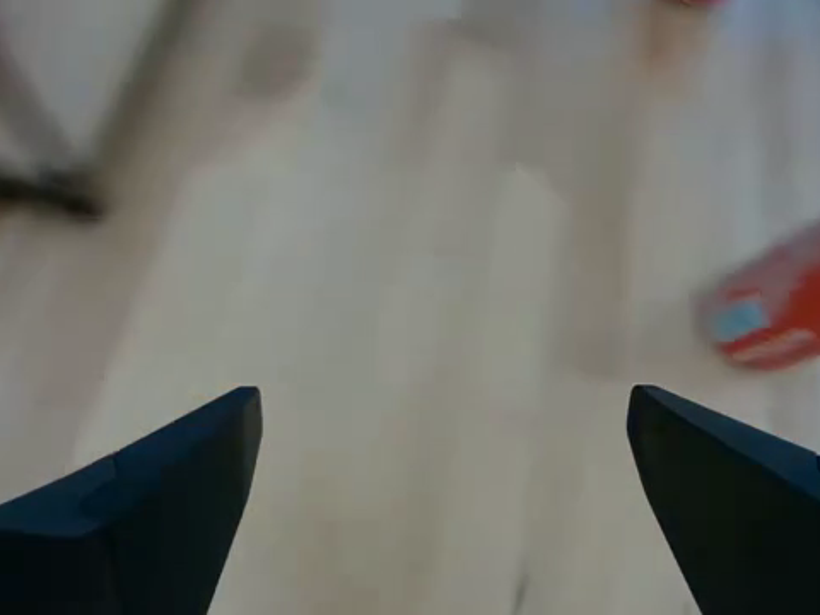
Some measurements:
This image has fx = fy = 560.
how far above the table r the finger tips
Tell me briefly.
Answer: I'd estimate 19.3 centimeters.
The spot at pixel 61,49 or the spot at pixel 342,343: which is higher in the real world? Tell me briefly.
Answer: The spot at pixel 61,49 is higher.
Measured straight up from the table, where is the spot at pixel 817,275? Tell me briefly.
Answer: Its height is 8.4 centimeters.
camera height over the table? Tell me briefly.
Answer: It's 30.1 centimeters up.
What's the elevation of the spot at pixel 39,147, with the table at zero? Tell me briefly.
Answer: It's 4.6 centimeters up.
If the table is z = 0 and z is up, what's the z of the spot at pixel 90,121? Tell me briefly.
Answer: Its height is 4.6 centimeters.
